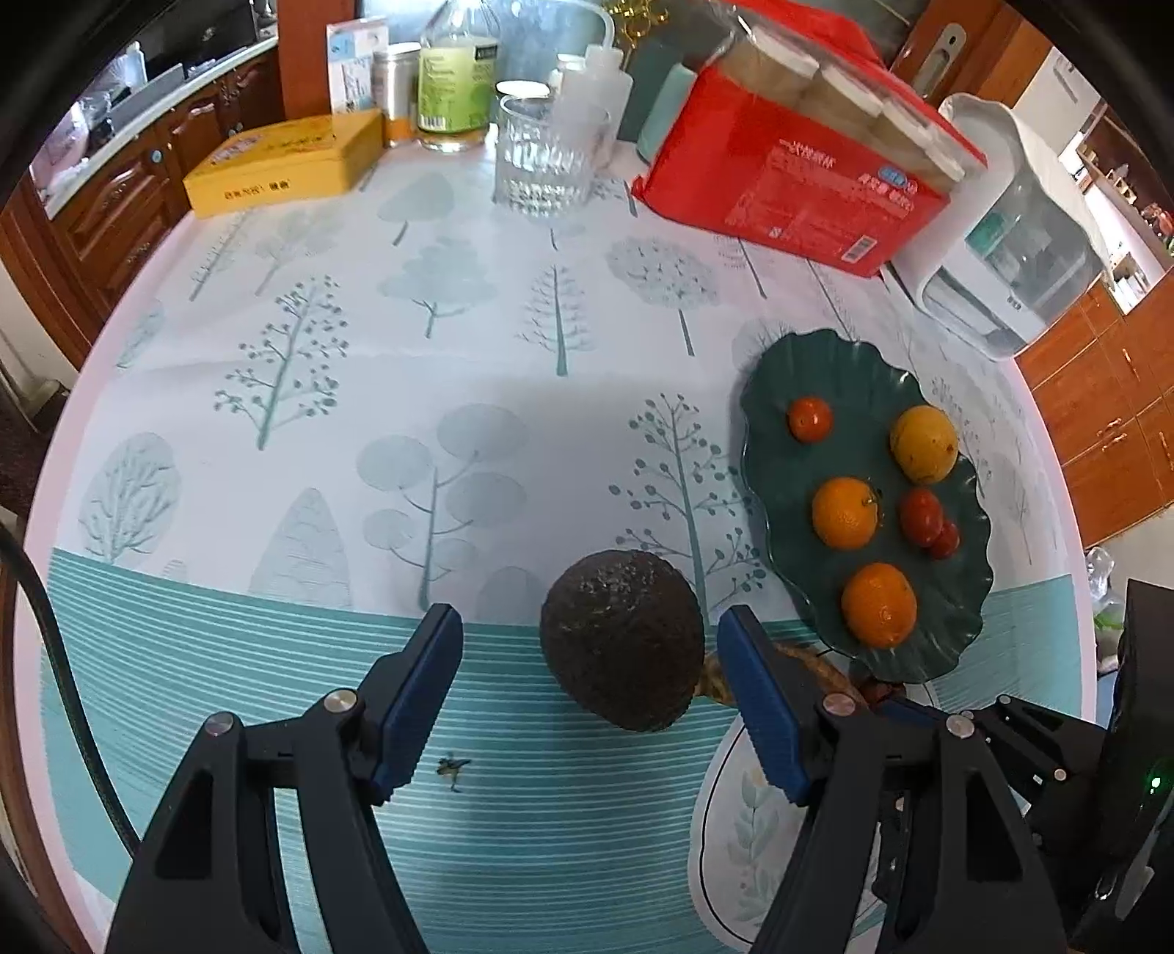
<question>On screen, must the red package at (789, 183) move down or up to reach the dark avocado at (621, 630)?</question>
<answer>Down.</answer>
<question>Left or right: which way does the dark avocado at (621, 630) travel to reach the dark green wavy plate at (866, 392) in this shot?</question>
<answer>Right.</answer>
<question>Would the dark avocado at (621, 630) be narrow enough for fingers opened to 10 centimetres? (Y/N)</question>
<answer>Y.</answer>
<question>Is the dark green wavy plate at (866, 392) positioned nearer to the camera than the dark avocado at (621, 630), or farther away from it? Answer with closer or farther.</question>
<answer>Farther.</answer>
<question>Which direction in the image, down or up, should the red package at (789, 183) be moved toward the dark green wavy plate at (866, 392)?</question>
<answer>Down.</answer>
